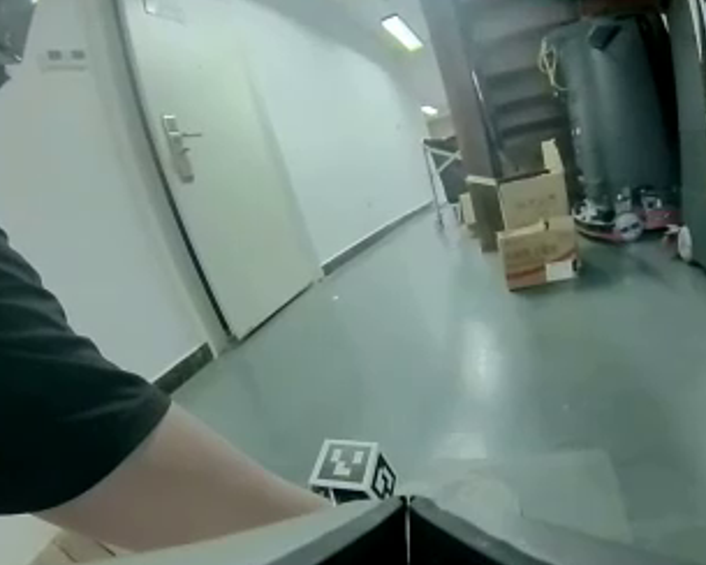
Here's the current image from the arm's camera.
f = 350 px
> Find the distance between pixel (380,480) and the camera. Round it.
Roughly 36 cm from the viewpoint.
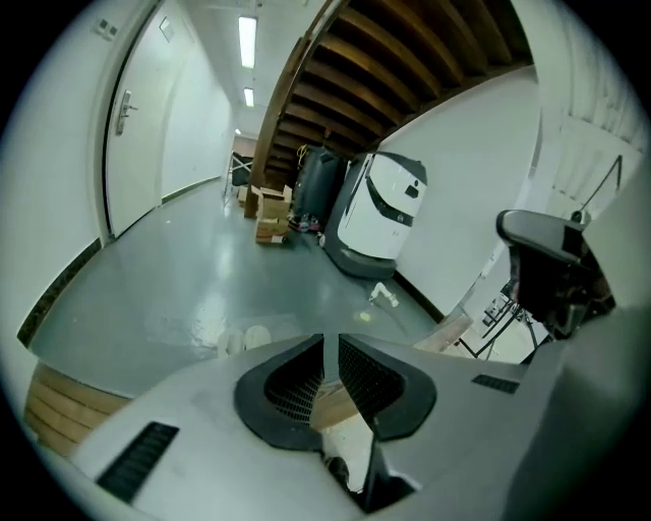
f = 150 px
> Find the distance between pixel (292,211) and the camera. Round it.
Roughly 192 cm from the viewpoint.
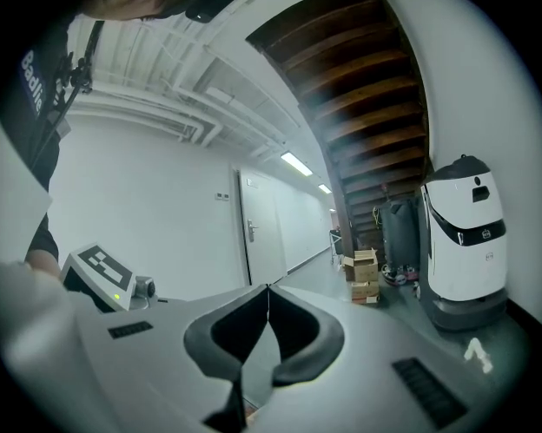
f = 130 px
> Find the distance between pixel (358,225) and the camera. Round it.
Roughly 225 cm from the viewpoint.
